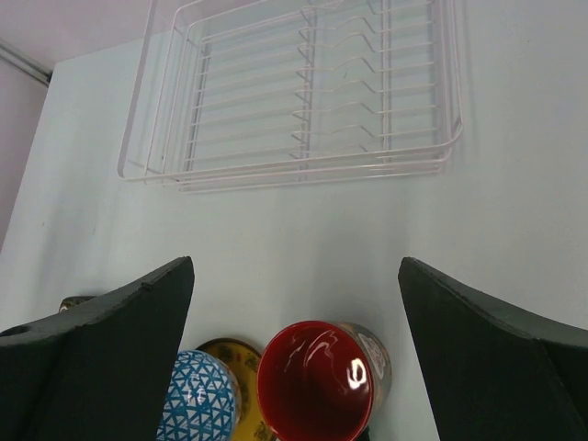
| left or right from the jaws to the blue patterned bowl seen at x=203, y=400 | left |
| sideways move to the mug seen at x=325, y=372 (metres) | right by 0.031 |
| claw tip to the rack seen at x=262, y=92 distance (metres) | 0.447 |
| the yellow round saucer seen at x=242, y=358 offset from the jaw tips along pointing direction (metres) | 0.066 |
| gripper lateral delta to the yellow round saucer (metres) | left by 0.067 |
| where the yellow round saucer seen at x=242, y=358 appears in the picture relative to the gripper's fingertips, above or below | below |
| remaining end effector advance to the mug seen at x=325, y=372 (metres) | 0.038 |
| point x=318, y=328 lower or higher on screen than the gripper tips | lower |
